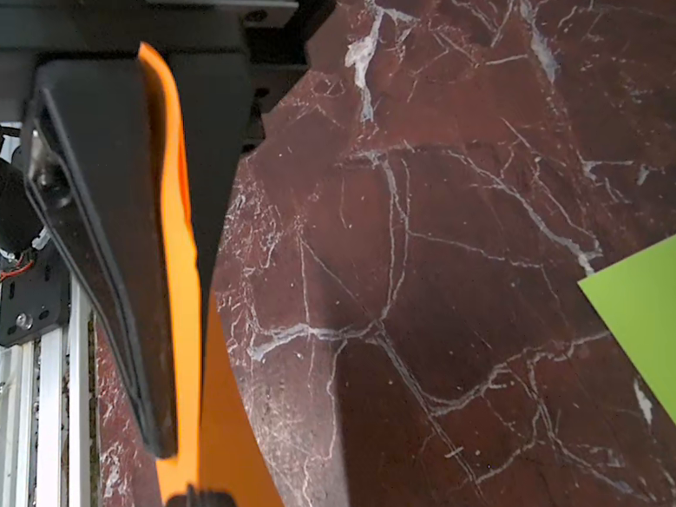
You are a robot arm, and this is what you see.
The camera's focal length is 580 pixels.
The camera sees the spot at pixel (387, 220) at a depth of 14.3 inches.
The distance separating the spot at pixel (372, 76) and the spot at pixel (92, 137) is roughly 12.6 inches.
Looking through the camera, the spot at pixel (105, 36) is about 4.2 inches away.
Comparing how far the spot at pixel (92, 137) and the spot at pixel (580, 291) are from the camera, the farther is the spot at pixel (580, 291).
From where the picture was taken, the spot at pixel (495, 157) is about 13.9 inches away.
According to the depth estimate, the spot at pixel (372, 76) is 15.9 inches from the camera.
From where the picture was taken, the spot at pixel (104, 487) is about 14.4 inches away.
